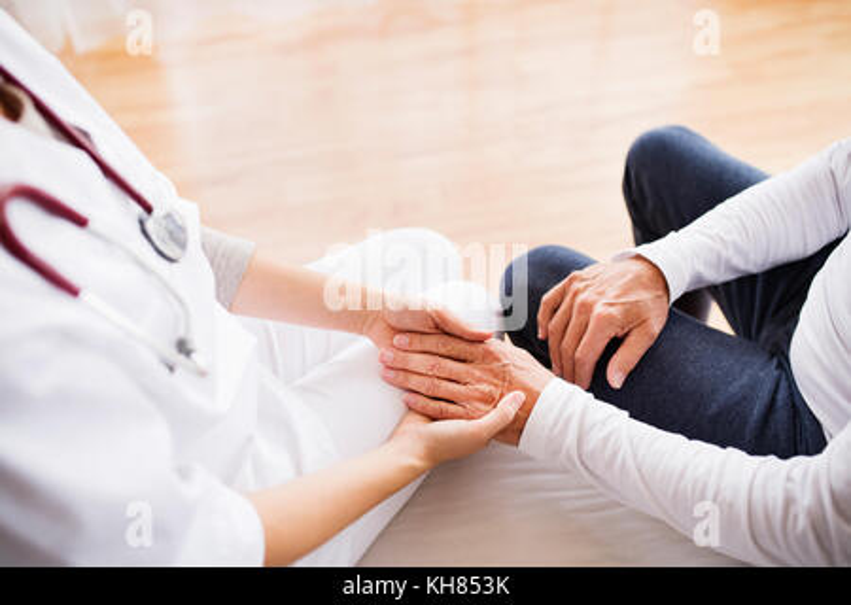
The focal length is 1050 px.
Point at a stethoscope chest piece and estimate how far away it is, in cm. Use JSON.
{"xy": [165, 233], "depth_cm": 99.8}
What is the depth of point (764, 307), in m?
1.293
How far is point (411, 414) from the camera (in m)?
1.174
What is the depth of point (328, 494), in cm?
100.0
